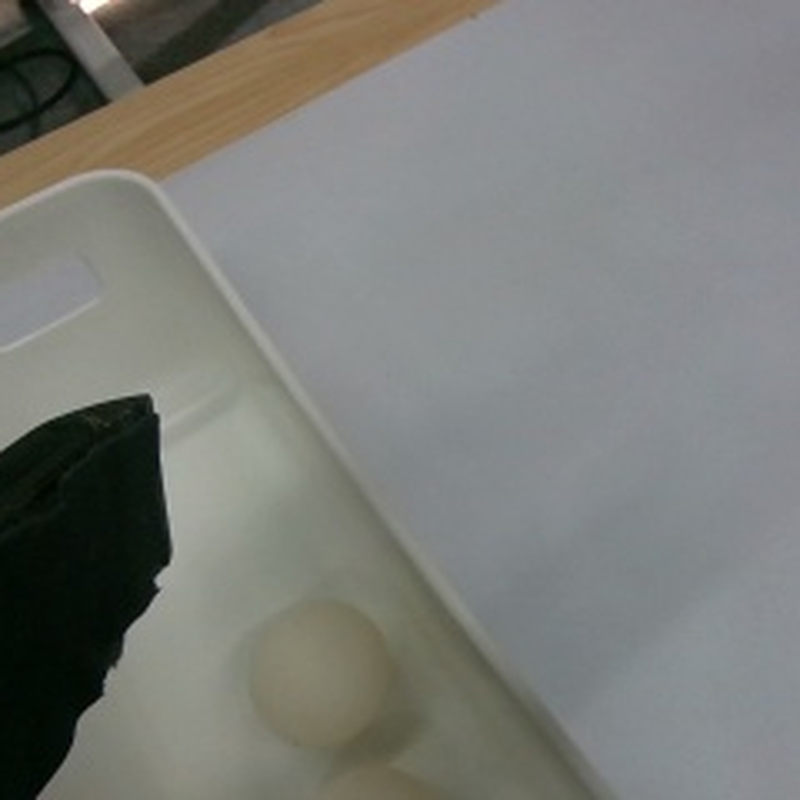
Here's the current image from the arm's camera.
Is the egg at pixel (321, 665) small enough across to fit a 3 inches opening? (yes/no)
Yes
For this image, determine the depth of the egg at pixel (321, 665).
22.3 centimeters
